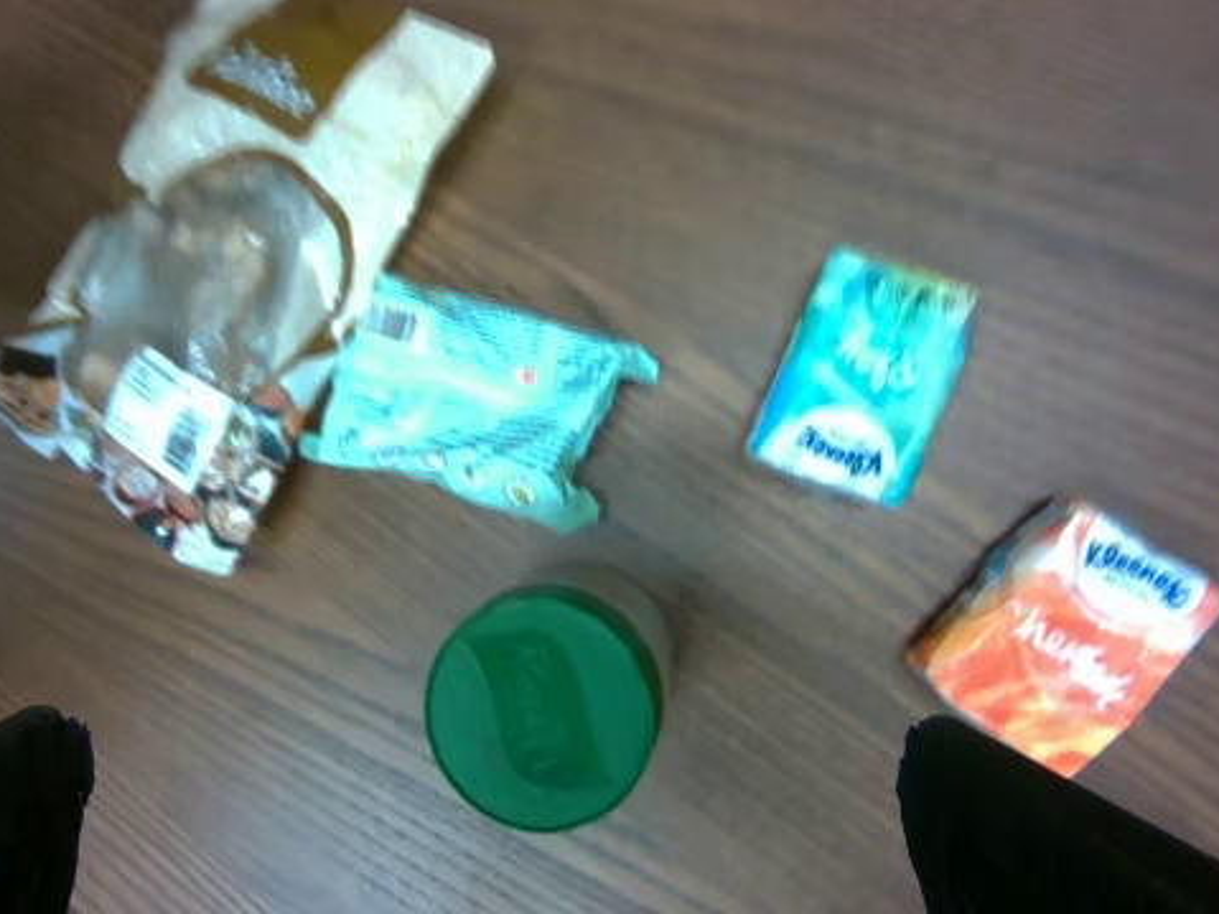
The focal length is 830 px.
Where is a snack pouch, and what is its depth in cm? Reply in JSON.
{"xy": [469, 408], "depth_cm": 30.1}
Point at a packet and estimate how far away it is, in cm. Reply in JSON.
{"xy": [1052, 647], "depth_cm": 24.9}
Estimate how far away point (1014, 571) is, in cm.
25.5
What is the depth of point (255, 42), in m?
0.32
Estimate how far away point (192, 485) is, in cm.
30.9
